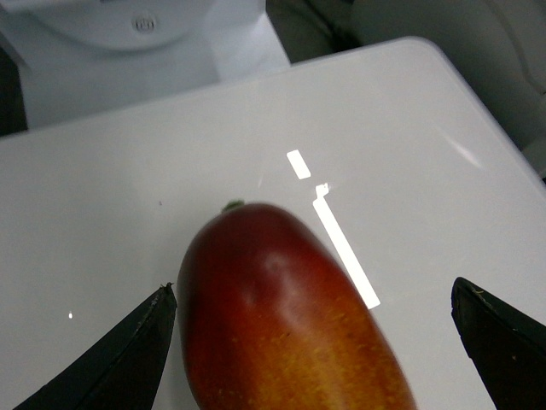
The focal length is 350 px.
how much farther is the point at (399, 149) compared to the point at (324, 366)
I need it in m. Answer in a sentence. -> The point at (399, 149) sits 0.112 m further back.
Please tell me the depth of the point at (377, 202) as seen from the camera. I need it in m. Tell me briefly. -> About 0.187 m.
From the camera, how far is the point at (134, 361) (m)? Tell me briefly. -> About 0.076 m.
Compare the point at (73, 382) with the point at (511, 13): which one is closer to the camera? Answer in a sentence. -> The point at (73, 382) is the nearer one.
